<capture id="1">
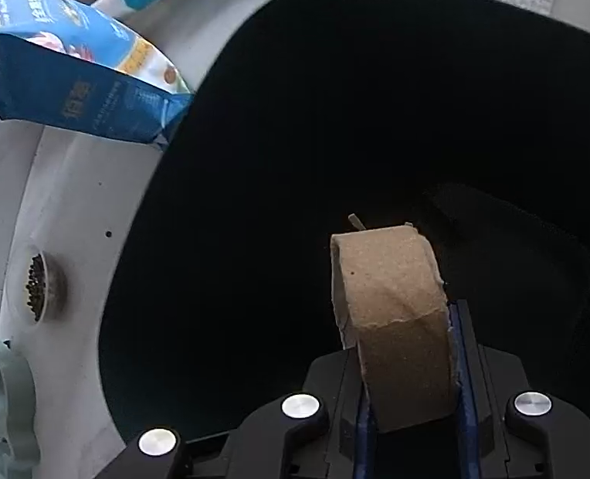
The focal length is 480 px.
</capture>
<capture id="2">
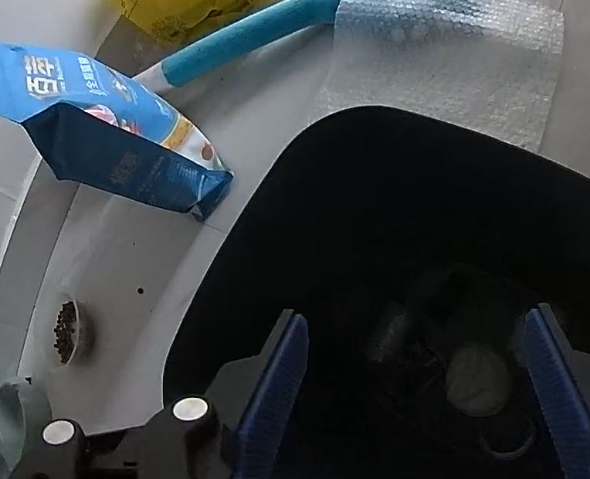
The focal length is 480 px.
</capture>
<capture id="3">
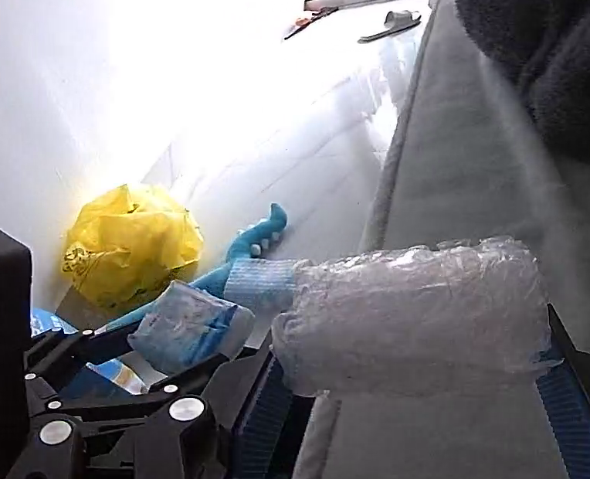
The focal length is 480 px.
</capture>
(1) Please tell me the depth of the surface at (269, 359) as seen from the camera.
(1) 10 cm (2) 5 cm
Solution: 1
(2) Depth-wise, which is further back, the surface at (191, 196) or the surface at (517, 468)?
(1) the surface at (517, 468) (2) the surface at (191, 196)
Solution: 2
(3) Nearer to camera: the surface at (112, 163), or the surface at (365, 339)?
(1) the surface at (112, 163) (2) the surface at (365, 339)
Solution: 2
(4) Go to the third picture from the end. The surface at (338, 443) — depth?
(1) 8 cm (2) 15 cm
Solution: 1
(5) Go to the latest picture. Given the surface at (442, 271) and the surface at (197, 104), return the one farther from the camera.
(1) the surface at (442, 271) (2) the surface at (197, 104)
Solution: 2
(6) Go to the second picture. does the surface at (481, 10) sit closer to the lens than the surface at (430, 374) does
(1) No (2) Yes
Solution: 1
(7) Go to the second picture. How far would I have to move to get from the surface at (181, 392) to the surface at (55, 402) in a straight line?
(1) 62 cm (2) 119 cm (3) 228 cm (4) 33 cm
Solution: 1
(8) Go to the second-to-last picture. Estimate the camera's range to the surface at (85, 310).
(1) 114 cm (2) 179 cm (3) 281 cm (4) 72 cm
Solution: 4
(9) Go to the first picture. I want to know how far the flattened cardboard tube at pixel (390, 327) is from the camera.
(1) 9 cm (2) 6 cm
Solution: 1
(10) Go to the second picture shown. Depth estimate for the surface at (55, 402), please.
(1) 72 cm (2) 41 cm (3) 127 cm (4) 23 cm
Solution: 1
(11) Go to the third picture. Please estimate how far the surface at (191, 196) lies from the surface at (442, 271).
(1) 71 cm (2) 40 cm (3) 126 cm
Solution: 3
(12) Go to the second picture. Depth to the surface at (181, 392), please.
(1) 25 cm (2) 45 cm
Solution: 1
